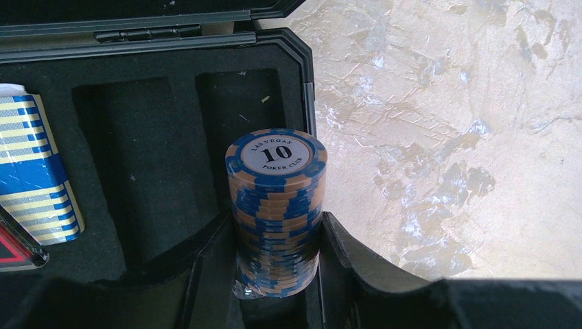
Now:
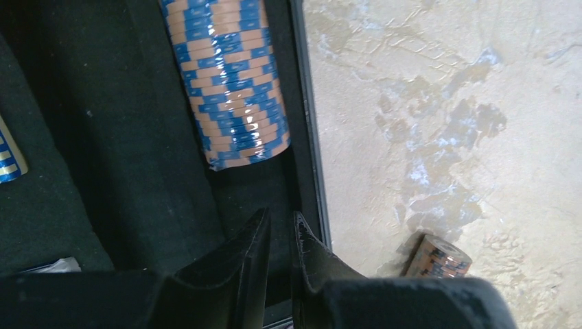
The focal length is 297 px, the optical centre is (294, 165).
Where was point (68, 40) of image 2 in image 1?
[123, 122]
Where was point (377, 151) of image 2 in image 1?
[374, 206]
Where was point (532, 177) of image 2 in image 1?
[521, 232]
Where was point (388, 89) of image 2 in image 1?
[386, 154]
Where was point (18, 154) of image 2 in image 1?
[79, 217]
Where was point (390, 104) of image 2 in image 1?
[388, 166]
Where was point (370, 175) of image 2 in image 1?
[368, 227]
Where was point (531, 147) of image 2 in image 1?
[519, 205]
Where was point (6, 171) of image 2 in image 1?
[71, 232]
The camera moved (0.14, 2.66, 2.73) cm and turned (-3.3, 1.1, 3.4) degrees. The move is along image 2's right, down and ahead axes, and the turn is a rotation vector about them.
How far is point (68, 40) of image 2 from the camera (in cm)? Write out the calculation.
In image 1: (123, 122)
Lens distortion: small
Without the rotation = (123, 122) rotated by (3.3, -1.1, -3.4) degrees = (111, 114)
Shift in y = 114 - 40 = 74 px
Pixels from centre = 114 - 165 = -51 px
Depth = (focal length · move down - pixels from centre · move ahead) / shift = (297 · 2.66 - (-51) · 2.73) / 74 = (790.02 - (-139.23)) / 74 = 929.25 / 74 = 12.6 cm
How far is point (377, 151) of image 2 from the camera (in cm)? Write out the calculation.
In image 1: (374, 206)
Lens distortion: small
Without the rotation = (374, 206) rotated by (3.3, -1.1, -3.4) degrees = (369, 184)
Shift in y = 184 - 151 = 33 px
Pixels from centre = 184 - 165 = 19 px
Depth = (focal length · move down - pixels from centre · move ahead) / shift = (297 · 2.66 - 19 · 2.73) / 33 = (790.02 - 51.87) / 33 = 738.15 / 33 = 22.4 cm
